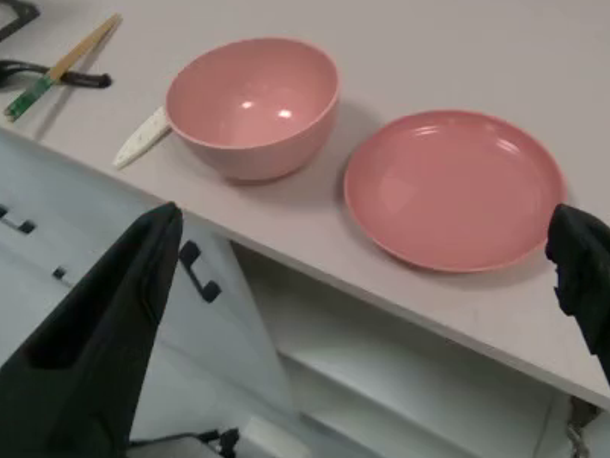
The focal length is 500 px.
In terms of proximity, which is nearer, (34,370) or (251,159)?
(34,370)

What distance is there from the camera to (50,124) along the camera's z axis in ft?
1.652

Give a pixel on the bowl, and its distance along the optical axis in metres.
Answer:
[251,101], 0.453 metres

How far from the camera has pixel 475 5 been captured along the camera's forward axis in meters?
0.517

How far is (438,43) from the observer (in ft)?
1.590

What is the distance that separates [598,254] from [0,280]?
162.3cm

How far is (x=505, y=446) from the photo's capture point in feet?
1.910

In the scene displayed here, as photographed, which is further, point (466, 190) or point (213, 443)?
point (213, 443)

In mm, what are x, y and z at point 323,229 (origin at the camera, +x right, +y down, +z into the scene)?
(15, 0, 400)

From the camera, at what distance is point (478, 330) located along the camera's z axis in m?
0.332

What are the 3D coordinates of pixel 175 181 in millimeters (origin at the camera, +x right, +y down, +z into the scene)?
(-116, -42, 453)

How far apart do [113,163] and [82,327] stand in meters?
0.402

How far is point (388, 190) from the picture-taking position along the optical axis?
0.403m

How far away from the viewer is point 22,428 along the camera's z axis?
0.065m

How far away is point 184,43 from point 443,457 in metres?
0.777

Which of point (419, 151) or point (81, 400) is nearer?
point (81, 400)

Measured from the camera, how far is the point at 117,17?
593 millimetres

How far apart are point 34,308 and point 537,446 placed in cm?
127.1
